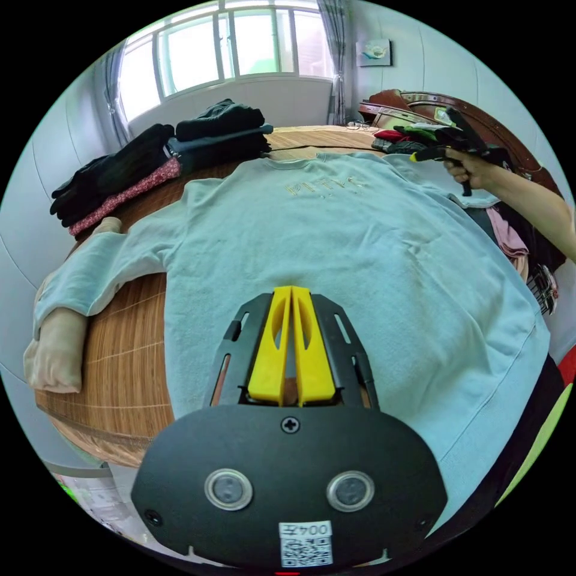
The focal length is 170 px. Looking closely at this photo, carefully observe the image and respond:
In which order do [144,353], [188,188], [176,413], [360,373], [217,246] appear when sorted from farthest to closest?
[188,188] → [217,246] → [144,353] → [176,413] → [360,373]

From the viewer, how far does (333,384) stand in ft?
0.209

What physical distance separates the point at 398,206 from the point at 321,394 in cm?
41.6

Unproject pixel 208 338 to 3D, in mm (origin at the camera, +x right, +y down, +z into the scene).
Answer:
(-92, 52, 175)

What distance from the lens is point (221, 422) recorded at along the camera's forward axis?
0.045 metres

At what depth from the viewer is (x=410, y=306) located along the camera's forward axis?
181 millimetres

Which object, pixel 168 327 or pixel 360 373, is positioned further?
pixel 168 327

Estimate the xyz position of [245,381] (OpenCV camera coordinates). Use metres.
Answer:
(-0.019, 0.037, 0.064)

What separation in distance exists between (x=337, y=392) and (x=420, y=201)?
0.512 metres

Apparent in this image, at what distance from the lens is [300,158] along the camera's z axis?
52.9cm

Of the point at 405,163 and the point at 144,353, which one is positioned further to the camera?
the point at 405,163

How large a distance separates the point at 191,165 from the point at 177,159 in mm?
63

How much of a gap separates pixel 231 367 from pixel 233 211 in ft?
1.064

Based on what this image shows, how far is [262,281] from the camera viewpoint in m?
0.216

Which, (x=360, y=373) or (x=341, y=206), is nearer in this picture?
(x=360, y=373)

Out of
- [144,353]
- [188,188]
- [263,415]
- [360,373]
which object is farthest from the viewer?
[188,188]

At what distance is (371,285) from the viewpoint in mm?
203

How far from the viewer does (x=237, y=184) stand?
379 millimetres

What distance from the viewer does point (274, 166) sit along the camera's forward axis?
1.441ft

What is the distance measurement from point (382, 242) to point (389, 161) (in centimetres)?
49.9

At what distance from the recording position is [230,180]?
1.239 feet

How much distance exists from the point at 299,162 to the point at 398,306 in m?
0.505

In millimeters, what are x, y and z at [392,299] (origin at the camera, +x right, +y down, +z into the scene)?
(129, 8, 190)
